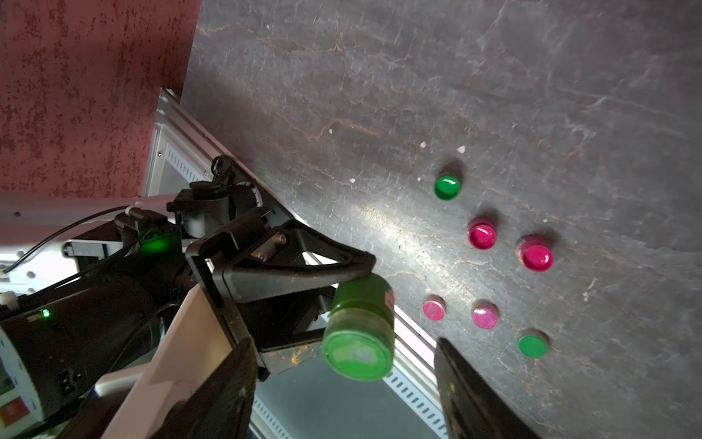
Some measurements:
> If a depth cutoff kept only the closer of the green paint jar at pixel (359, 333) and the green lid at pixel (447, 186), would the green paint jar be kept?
Yes
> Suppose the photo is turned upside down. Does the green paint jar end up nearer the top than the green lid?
Yes
